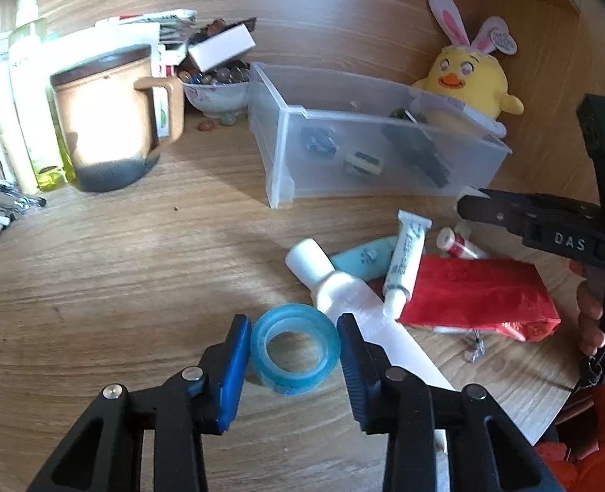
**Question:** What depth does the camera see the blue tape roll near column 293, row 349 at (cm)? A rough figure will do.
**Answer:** I'd say 13 cm.

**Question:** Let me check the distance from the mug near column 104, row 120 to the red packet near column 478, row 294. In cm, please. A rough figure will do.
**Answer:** I get 28 cm.

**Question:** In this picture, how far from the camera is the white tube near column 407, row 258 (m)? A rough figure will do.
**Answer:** That's 0.15 m.

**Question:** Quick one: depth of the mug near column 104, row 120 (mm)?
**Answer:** Depth: 145 mm.

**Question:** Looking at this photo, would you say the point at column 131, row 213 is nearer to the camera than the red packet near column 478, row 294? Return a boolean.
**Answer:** false

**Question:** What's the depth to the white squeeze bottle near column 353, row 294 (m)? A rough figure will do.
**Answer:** 0.14 m or so.

